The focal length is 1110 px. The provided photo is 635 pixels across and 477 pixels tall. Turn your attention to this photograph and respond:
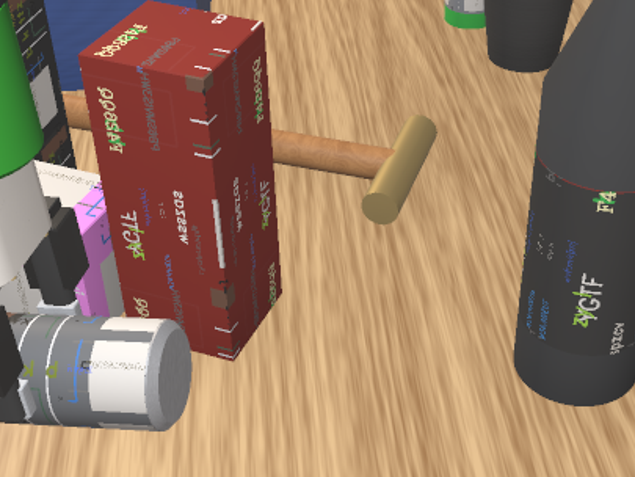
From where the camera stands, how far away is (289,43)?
3.285ft

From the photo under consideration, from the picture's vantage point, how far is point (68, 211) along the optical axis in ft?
1.80

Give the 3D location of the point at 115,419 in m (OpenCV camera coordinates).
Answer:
(-0.093, 0.084, 0.520)

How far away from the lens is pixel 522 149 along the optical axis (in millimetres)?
851

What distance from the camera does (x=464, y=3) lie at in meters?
1.00

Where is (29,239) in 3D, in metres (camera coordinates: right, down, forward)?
(-0.126, 0.001, 0.504)

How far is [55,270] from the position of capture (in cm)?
54.9

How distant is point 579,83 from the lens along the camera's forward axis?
523 mm

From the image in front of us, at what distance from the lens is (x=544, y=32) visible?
92.3 centimetres

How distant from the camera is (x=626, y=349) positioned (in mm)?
606

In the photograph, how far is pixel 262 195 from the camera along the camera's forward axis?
2.146 ft
